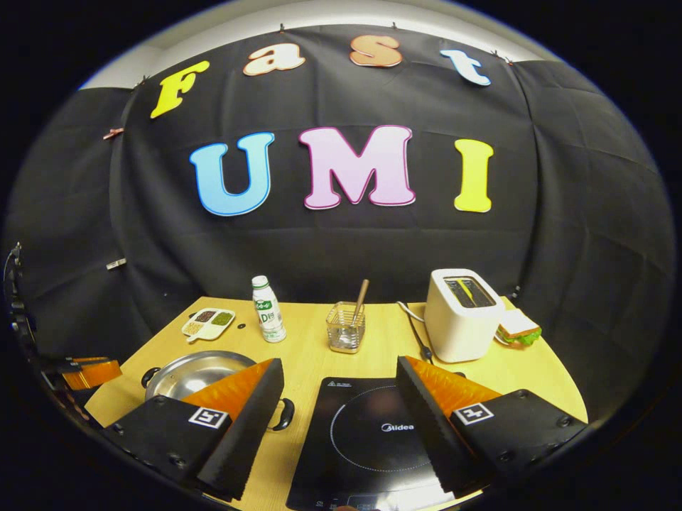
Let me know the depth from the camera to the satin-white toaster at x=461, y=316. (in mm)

383 millimetres from the camera.

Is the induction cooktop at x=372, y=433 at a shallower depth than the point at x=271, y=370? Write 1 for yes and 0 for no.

0

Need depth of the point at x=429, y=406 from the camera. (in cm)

7.5 centimetres, roughly.

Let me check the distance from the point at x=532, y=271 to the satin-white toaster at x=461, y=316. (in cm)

Best guess: 72.0 centimetres.

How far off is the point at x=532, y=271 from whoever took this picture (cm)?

The camera is 74.8 centimetres from the point at x=532, y=271.

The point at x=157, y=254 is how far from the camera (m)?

It's 0.753 metres away.

